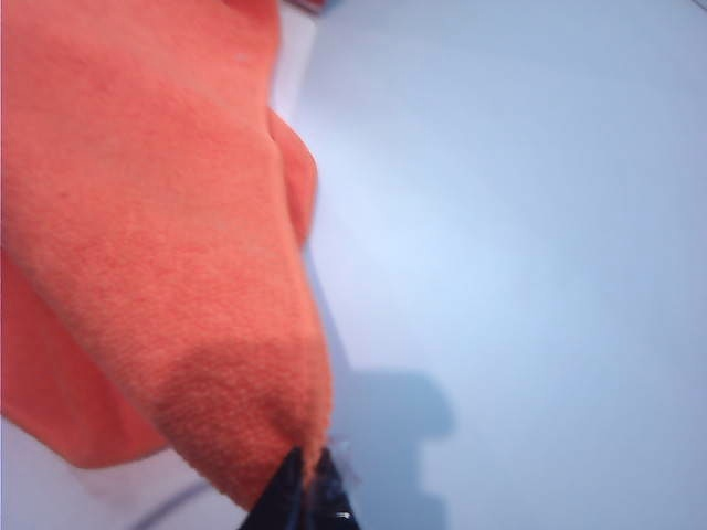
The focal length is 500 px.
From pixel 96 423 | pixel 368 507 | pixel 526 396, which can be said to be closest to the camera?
pixel 96 423

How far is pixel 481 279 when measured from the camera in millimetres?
255

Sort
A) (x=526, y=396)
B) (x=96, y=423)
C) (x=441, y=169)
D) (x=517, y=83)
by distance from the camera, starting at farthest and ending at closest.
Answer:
(x=517, y=83) > (x=441, y=169) > (x=526, y=396) > (x=96, y=423)

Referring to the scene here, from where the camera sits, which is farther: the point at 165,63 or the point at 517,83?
the point at 517,83

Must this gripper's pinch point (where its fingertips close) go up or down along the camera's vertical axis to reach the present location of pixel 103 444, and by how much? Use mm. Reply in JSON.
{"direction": "down", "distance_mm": 31}

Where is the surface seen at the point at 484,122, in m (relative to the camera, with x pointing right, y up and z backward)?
(0.071, 0.080, -0.285)

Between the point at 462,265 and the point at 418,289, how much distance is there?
28 mm

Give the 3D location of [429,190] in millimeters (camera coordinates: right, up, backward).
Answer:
(37, 39, -265)

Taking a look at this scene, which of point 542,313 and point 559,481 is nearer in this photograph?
point 559,481

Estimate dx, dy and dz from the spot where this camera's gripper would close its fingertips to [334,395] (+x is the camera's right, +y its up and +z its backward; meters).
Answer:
(-0.003, -0.022, -0.129)

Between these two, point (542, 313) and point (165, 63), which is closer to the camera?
point (165, 63)

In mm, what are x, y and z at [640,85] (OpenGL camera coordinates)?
(176, 111, -316)

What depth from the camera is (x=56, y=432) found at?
0.19 metres

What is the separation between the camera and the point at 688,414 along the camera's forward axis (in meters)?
0.26

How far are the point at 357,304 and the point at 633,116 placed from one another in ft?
0.69

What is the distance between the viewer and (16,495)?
19.0 centimetres

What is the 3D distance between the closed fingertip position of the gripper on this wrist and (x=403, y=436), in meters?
0.14

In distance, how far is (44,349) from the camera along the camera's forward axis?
0.19 metres

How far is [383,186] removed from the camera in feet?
0.85

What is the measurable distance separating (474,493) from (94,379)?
0.17m

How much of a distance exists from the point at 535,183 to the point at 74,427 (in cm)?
24.7

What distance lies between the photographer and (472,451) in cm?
22.9

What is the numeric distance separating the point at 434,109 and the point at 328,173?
0.245 feet

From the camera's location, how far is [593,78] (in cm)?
31.0

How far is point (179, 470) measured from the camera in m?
0.20

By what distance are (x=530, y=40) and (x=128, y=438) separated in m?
0.30

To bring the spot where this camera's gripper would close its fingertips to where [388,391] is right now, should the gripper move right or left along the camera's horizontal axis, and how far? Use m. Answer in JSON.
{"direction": "right", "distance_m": 0.022}
